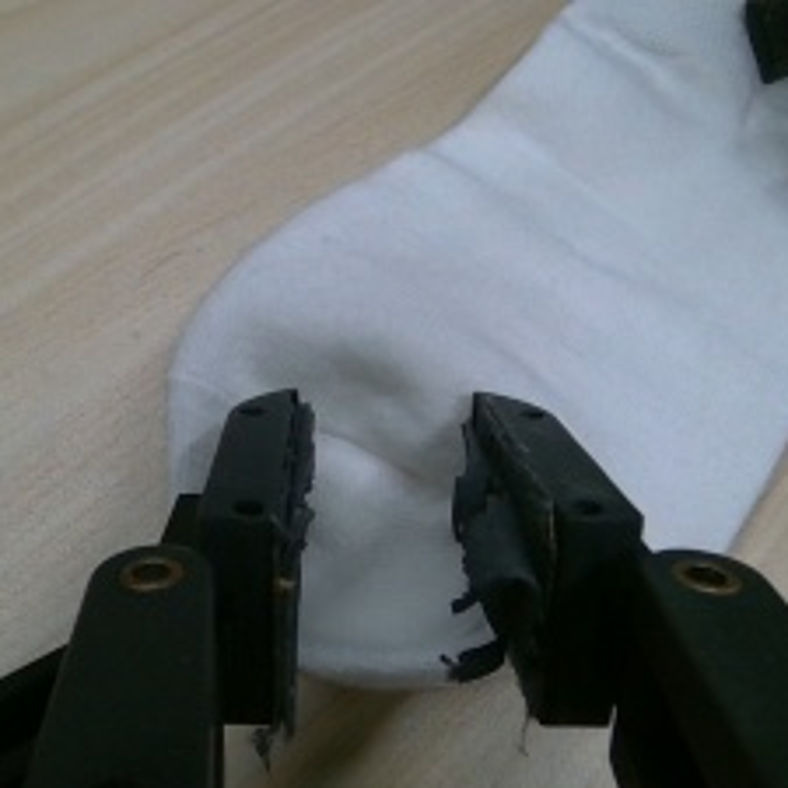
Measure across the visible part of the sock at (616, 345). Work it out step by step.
Real size ≈ 8.8 cm
Endpoints: (450, 131), (749, 516)
Size in the image = √((749 − 450)² + (516 − 131)²) = 487 px
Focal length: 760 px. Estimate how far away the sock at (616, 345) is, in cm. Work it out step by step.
Distance = focal length × real size ÷ size in the image = 760 × 8.8 ÷ 487 = 13.7 cm
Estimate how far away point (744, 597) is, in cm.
6.5
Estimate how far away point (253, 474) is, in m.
0.079
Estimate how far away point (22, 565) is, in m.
0.108
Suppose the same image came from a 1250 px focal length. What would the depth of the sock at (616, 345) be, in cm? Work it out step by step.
Distance = focal length × real size ÷ size in the image = 1250 × 8.8 ÷ 487 = 22.6 cm
